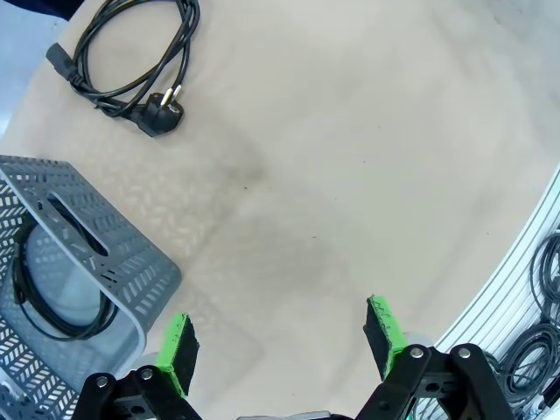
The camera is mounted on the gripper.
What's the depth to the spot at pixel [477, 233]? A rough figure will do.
Close to 32 centimeters.
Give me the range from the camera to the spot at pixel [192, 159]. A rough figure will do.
Estimated at 29 centimeters.
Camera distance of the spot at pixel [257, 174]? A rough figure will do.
The spot at pixel [257, 174] sits about 30 centimeters away.
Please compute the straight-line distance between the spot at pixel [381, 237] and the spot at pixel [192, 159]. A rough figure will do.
About 21 centimeters apart.
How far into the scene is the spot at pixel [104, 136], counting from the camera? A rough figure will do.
Somewhere near 29 centimeters.
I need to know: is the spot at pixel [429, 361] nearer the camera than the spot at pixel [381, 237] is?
Yes
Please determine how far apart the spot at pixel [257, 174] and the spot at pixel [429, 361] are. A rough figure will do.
approx 24 centimeters
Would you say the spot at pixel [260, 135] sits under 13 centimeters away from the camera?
No
